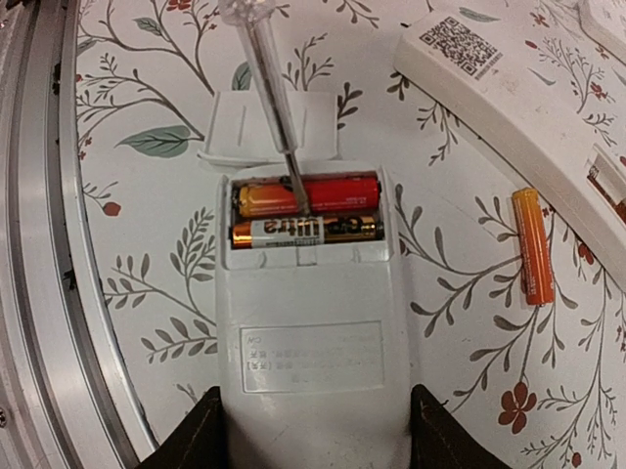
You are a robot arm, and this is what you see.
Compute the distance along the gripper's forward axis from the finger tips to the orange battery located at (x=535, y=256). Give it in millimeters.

25 millimeters

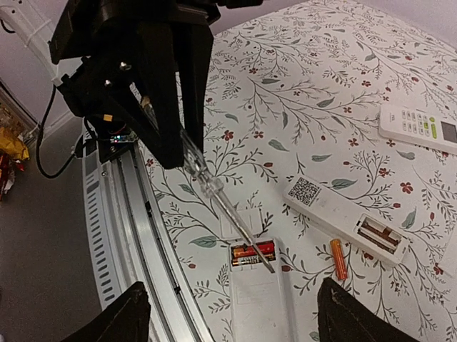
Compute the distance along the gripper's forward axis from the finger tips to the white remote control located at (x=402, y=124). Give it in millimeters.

206 millimeters

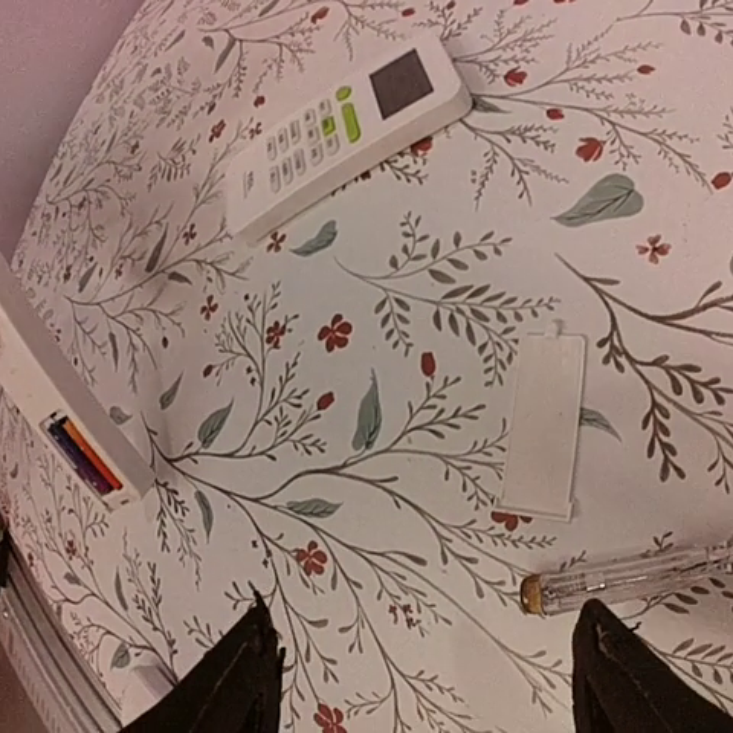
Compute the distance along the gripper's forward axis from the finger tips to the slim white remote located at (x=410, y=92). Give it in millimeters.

181 millimeters

